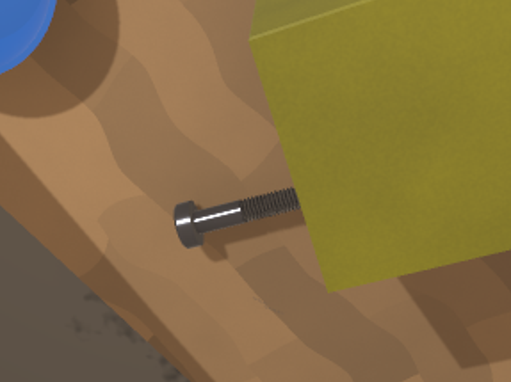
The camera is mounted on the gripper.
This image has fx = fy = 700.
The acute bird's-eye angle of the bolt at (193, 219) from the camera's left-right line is 16°.
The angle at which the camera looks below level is 66°.
